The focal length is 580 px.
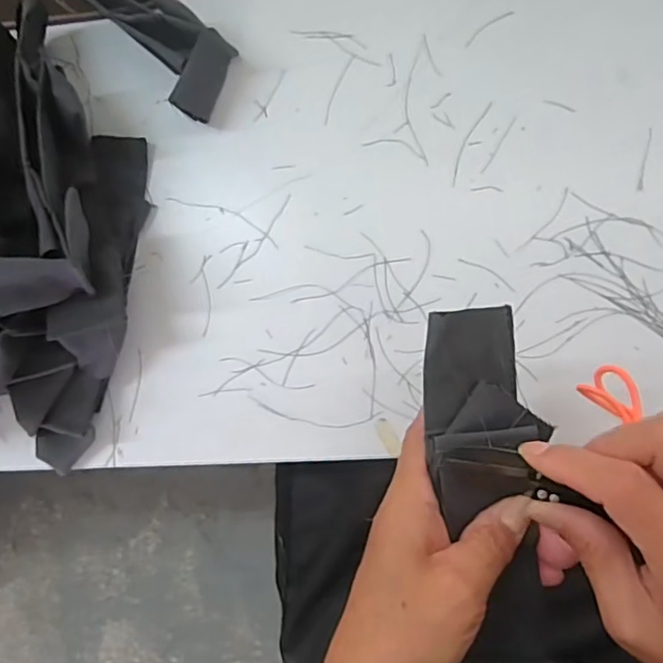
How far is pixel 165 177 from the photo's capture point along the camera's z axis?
1.295ft

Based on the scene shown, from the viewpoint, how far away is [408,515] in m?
0.23

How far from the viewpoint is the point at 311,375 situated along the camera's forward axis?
1.245ft

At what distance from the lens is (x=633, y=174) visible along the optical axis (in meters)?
0.36

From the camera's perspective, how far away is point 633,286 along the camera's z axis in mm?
354

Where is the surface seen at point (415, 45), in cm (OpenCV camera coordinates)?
(5.4, -18.4, 37.2)

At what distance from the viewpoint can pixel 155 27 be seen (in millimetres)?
352

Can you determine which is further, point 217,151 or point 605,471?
point 217,151

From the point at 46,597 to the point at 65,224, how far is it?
126.0 centimetres

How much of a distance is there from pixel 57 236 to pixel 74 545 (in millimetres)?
1161

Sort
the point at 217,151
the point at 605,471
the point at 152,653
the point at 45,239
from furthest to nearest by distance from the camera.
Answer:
1. the point at 152,653
2. the point at 217,151
3. the point at 45,239
4. the point at 605,471

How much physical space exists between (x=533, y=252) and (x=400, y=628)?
23.7 cm

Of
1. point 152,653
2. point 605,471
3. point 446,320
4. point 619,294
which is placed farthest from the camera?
point 152,653

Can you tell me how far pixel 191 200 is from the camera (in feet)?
1.28

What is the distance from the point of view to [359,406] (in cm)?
37.4

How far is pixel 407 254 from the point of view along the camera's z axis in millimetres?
371

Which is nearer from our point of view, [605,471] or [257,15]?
[605,471]

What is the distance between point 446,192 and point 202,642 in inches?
46.66

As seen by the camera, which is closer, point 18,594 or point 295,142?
point 295,142

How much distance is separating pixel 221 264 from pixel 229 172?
62 mm

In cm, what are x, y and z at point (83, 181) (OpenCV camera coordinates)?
(-15.5, -9.4, 36.1)

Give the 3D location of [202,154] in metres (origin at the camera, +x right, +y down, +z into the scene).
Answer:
(-0.087, -0.120, 0.392)

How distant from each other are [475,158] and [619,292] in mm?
120
